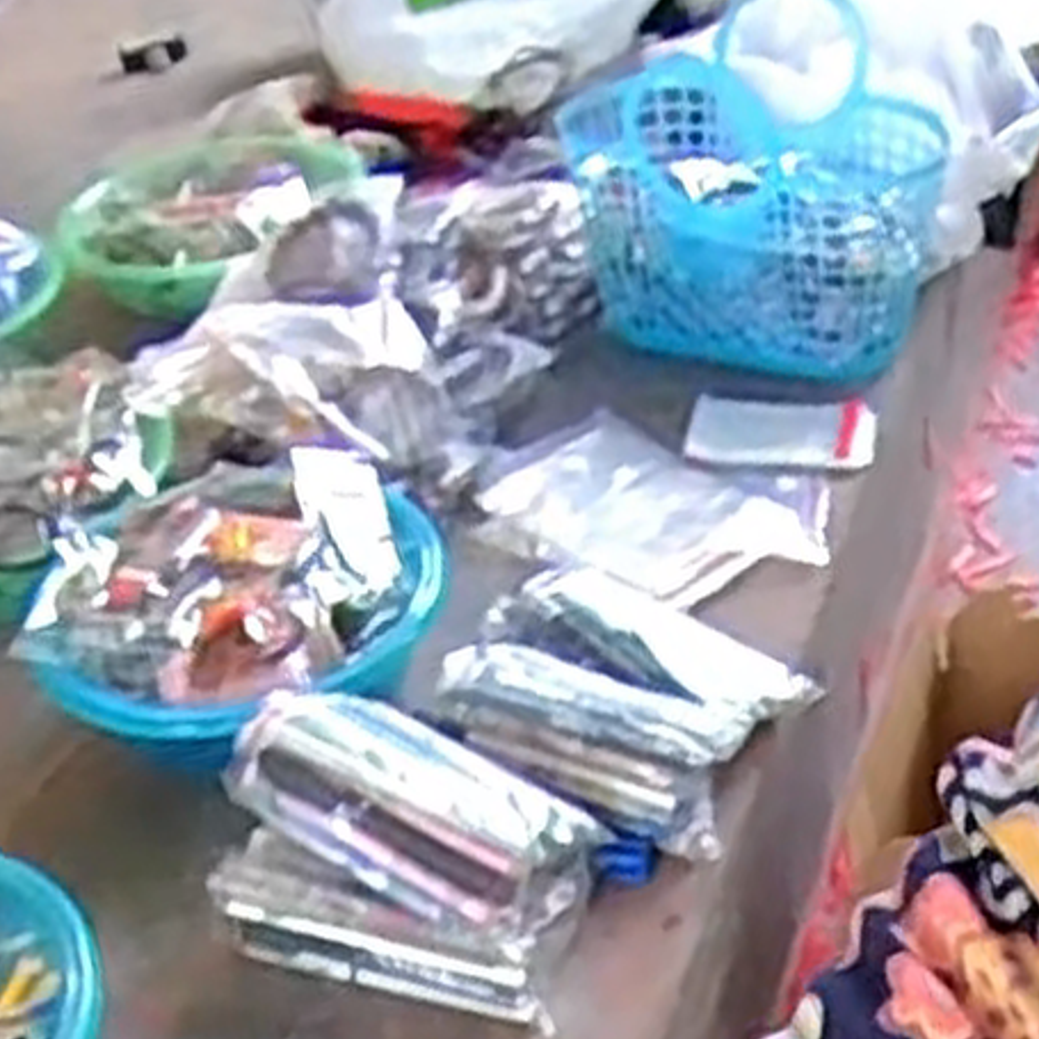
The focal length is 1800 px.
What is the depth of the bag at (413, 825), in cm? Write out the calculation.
Edges: (242, 730), (538, 896)
Real size: about 16.3 cm
Size in the image = sqrt((538 - 242)^2 + (896 - 730)^2) = 339 px
Distance = focal length * real size / size in the image = 1800 * 16.3 / 339 = 86.5 cm
